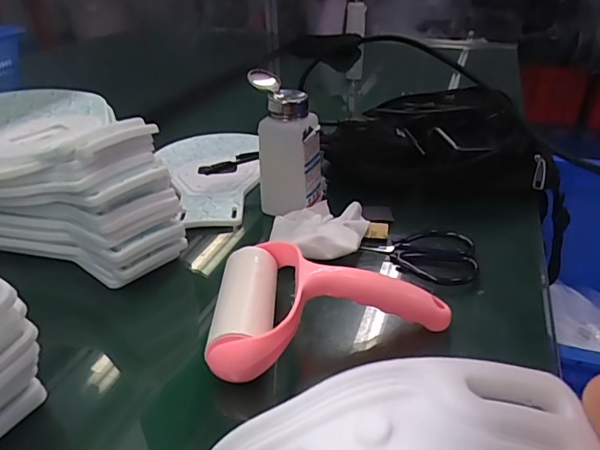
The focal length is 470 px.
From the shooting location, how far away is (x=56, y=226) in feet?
1.402

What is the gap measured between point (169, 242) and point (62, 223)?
92 millimetres

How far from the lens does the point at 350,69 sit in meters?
1.296

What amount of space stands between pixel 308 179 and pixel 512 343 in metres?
0.244

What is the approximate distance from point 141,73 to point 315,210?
1498 millimetres

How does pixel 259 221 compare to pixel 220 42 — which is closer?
pixel 259 221

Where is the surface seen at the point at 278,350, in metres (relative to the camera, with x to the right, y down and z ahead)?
(-0.014, 0.081, 0.304)

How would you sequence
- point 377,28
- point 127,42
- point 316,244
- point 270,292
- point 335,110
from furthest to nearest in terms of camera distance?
point 377,28 → point 127,42 → point 335,110 → point 316,244 → point 270,292

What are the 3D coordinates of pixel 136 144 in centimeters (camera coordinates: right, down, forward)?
(-12.7, -6.3, 37.3)

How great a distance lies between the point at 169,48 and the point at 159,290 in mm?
1305

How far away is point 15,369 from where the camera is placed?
0.262 metres

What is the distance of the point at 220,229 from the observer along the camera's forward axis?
1.652 ft

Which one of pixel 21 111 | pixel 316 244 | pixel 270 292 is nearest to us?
pixel 270 292

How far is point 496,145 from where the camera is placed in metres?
0.527

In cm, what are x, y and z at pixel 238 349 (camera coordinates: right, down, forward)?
(-3.9, 7.9, 30.0)

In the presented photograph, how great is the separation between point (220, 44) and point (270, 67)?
0.164 meters

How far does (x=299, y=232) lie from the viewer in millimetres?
454

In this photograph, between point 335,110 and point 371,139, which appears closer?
point 371,139

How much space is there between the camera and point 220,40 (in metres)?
1.414

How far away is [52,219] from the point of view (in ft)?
1.392

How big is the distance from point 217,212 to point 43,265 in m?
0.172

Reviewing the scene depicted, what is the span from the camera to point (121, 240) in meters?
0.393

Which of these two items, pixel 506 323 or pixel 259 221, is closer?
pixel 506 323
